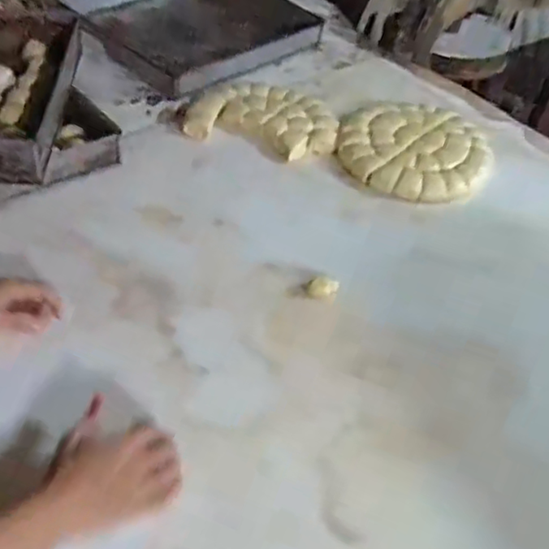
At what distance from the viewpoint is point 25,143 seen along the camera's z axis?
0.805 meters

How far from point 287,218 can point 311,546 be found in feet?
1.665

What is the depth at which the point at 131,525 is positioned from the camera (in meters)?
0.527

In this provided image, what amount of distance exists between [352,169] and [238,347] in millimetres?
439

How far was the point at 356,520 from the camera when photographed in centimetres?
57.5

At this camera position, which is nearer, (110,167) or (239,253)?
(239,253)

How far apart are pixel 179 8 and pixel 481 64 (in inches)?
30.07

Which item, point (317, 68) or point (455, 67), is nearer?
point (317, 68)

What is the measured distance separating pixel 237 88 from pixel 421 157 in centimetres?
39.7

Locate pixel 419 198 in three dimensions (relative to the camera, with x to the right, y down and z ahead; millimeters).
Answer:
(228, -117, 991)

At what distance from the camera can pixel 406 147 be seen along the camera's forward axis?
3.477ft

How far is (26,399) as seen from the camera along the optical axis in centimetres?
62.1

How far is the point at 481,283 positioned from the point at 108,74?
2.679 ft

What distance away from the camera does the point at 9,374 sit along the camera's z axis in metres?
0.624

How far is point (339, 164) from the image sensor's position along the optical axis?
1.052 metres

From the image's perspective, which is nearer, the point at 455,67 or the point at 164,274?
the point at 164,274

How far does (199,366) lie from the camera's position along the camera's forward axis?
709mm

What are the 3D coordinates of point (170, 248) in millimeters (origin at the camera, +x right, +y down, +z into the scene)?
(-151, -36, 850)

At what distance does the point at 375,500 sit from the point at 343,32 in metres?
1.259

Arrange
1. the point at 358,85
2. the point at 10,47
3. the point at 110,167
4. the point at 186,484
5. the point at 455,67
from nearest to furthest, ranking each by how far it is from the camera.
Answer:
1. the point at 186,484
2. the point at 110,167
3. the point at 10,47
4. the point at 358,85
5. the point at 455,67

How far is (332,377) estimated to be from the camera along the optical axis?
2.342ft

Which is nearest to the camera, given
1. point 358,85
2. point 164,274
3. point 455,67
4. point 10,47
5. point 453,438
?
point 453,438

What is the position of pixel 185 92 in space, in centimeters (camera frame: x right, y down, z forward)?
(-17.4, -34.4, 117.3)
